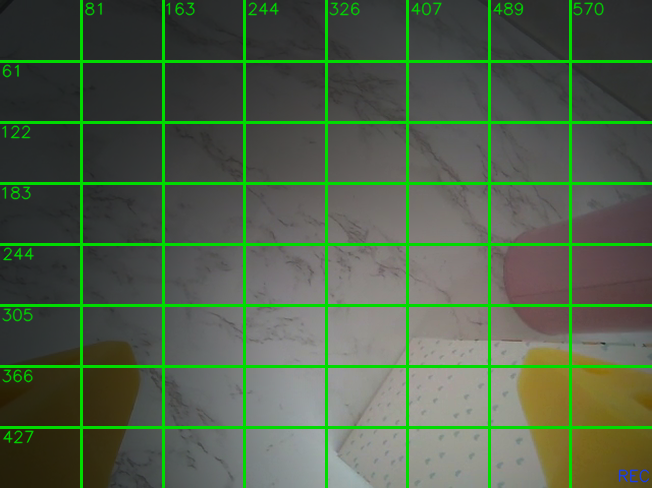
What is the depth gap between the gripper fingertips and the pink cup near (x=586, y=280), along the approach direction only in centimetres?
18.5 centimetres.
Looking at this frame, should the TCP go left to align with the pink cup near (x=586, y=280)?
No.
